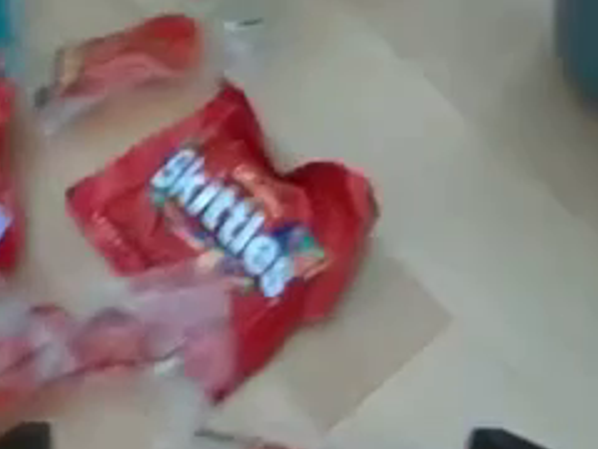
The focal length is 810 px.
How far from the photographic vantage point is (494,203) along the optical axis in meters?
0.244

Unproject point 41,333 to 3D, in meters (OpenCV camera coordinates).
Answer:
(-0.073, 0.031, 0.220)

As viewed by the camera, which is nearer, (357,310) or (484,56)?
(357,310)

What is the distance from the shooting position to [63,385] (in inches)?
8.67

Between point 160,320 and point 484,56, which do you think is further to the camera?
point 484,56

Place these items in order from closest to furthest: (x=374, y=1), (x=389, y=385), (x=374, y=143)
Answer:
(x=389, y=385), (x=374, y=143), (x=374, y=1)

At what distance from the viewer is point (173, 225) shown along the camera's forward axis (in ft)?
0.760

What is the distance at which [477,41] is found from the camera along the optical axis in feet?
0.876

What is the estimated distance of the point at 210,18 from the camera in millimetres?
270

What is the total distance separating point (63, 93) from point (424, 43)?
11.4cm

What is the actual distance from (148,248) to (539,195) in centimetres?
11.3

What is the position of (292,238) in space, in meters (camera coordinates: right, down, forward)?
(-0.002, 0.004, 0.222)

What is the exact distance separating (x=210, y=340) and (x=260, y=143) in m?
0.058

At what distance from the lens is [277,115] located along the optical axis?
257mm

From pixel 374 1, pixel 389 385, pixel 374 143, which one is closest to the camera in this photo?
pixel 389 385

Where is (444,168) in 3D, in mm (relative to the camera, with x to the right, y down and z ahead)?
(42, -16, 249)

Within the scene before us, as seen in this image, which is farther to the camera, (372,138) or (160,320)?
(372,138)

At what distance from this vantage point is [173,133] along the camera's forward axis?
0.813 ft

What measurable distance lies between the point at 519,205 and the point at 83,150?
0.132 meters

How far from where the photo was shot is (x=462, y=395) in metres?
0.221

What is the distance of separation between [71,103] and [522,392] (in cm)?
15.7

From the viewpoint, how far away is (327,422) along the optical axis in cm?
21.8

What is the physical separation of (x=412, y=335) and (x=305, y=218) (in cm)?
4.4
